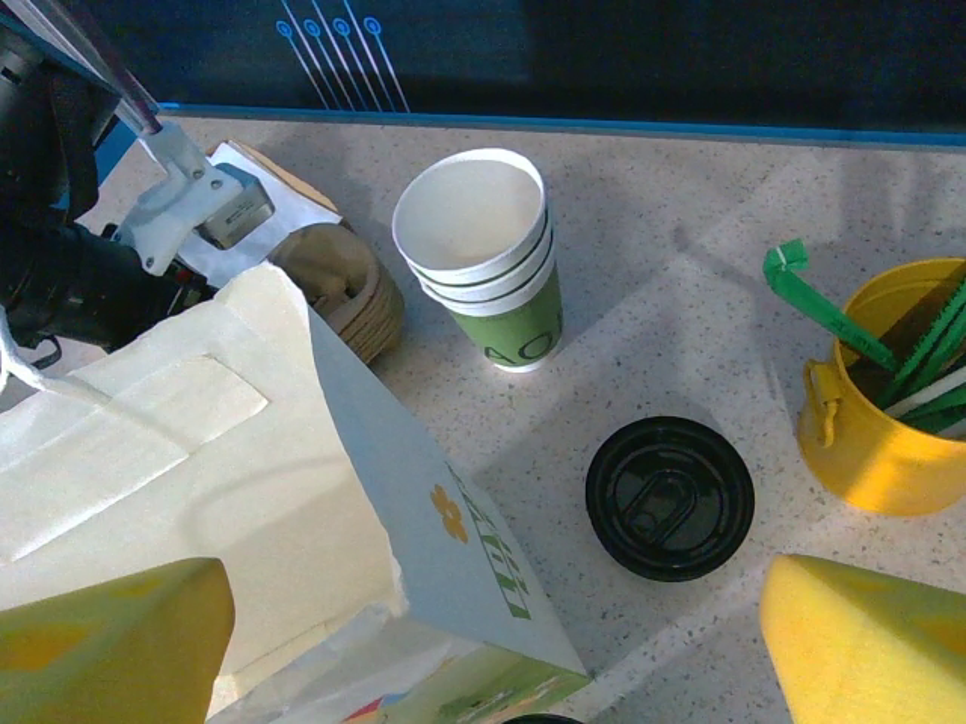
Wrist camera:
**Coming at the black lid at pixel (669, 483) from the side opposite the gripper: is that from the right or left in the image?**
right

**If you ran np.flipud on the photo, which side would the black lid appear on, left or right?**
right

